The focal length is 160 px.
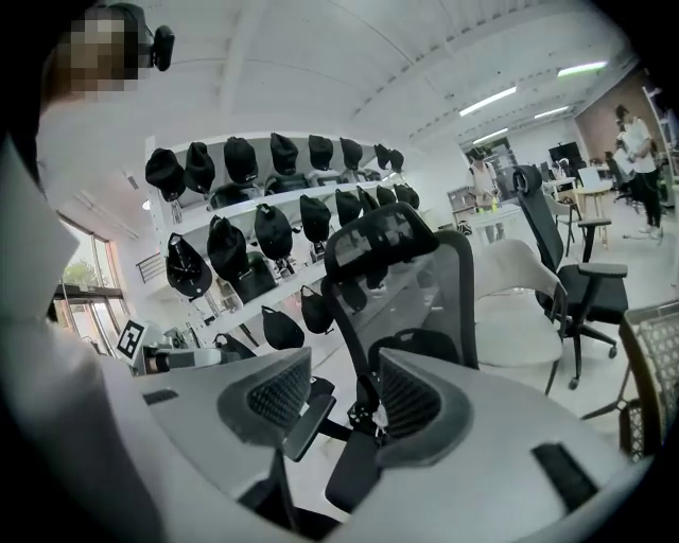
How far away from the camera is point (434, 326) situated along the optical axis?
0.448 meters

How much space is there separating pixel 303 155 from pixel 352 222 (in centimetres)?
90.6

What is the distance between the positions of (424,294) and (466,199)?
209.43 inches

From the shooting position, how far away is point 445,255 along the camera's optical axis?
42.7cm

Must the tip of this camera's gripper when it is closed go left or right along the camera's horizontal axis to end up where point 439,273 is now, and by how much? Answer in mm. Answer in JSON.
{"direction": "right", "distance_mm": 300}

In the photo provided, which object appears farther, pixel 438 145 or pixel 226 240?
pixel 438 145

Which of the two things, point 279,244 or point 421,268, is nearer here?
point 421,268

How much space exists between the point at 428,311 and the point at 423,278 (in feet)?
0.344

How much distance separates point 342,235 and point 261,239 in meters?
0.350

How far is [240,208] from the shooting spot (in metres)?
0.613

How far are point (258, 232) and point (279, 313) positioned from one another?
34.5 cm

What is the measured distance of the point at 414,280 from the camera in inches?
18.98

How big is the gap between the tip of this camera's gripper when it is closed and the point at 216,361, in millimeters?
164

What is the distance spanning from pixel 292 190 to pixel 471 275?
3.427 feet

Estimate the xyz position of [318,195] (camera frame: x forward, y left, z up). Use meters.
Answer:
(0.860, 0.136, 0.430)

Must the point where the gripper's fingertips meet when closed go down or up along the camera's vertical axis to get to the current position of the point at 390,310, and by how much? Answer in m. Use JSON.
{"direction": "down", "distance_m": 0.081}

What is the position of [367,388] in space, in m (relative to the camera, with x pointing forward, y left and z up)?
(0.464, -0.084, -0.397)

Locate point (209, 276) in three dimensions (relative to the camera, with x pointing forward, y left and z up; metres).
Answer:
(0.499, 0.498, -0.021)

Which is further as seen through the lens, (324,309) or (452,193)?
(452,193)

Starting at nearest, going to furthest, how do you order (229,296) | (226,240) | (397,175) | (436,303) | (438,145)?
(436,303)
(226,240)
(229,296)
(397,175)
(438,145)

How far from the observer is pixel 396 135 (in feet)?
9.430

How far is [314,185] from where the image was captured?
1.075m

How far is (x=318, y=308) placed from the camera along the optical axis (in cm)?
68.2

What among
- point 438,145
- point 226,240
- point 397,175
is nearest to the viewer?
point 226,240

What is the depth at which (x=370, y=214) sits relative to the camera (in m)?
0.484

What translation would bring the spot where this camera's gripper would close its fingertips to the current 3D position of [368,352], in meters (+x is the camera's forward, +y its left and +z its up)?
(0.450, -0.105, -0.254)

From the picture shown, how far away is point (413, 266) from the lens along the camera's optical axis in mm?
480
